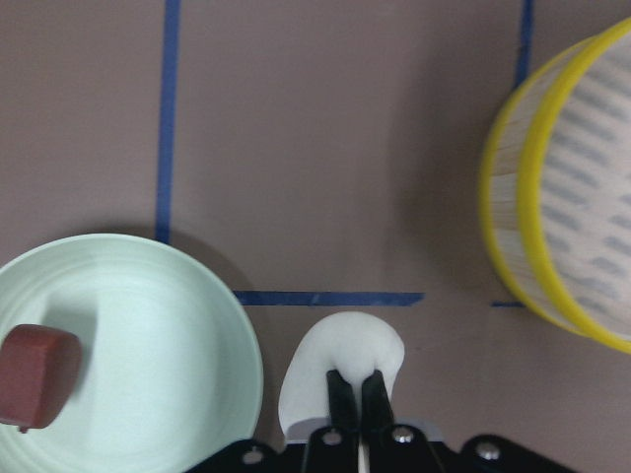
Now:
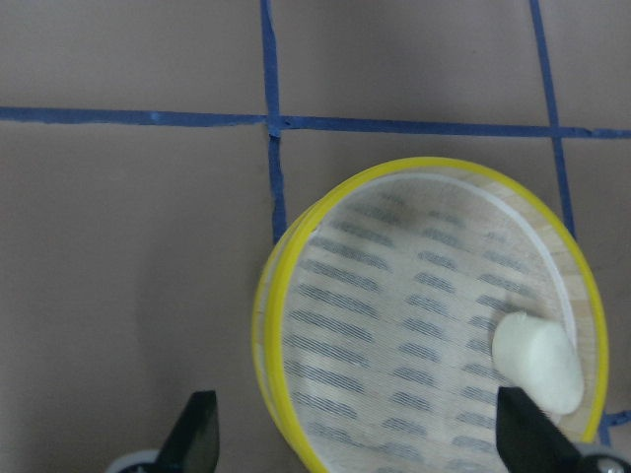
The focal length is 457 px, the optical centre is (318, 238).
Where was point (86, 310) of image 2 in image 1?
[353, 130]
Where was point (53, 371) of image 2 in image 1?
[325, 178]
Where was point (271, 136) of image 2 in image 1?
out of view
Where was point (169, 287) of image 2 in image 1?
[420, 118]
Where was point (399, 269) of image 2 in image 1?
out of view
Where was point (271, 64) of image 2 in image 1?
out of view
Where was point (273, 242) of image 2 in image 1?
[516, 87]
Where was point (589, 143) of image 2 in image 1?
out of view
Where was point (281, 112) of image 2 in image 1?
out of view
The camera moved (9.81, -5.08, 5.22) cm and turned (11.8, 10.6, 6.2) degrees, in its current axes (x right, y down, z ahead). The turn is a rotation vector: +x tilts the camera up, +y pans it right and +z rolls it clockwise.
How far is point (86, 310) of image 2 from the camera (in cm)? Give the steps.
Same point in image 1: (353, 130)
Lens distortion: small
Without the rotation = (353, 130) rotated by (-11.8, -10.6, -6.2) degrees = (262, 227)
Parallax in x = 262 − 86 = 176 px
Pixels from centre = 262 − 318 = -56 px
Depth = (focal length × move right − pixels from centre × move ahead) ÷ parallax = (457 × 9.81 − (-56) × 5.22) ÷ 176 = (4483.17 − (-292.32)) ÷ 176 = 4775.49 ÷ 176 = 27.1 cm
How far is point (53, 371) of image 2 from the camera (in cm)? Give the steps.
Same point in image 1: (325, 178)
Lens distortion: small
Without the rotation = (325, 178) rotated by (-11.8, -10.6, -6.2) degrees = (238, 277)
Parallax in x = 238 − 53 = 185 px
Pixels from centre = 238 − 318 = -80 px
Depth = (focal length × move right − pixels from centre × move ahead) ÷ parallax = (457 × 9.81 − (-80) × 5.22) ÷ 185 = (4483.17 − (-417.6)) ÷ 185 = 4900.77 ÷ 185 = 26.5 cm
